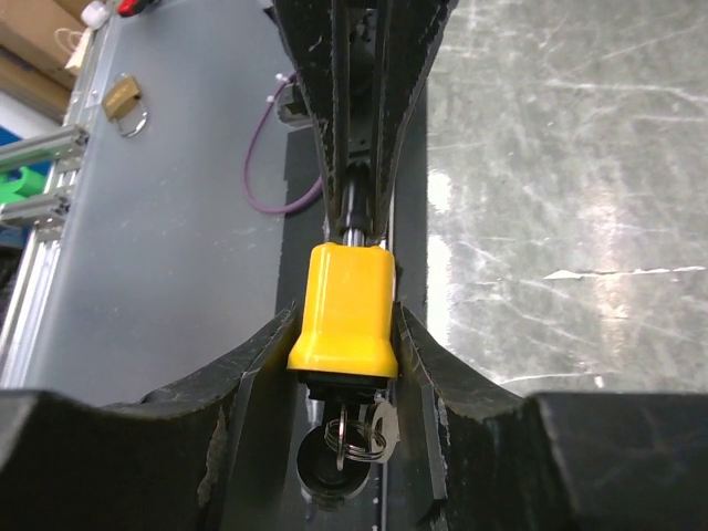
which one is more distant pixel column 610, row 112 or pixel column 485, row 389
pixel column 610, row 112
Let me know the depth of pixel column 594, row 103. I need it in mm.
394
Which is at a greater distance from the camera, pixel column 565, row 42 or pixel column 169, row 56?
pixel column 169, row 56
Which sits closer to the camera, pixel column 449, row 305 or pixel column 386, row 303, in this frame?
pixel column 386, row 303
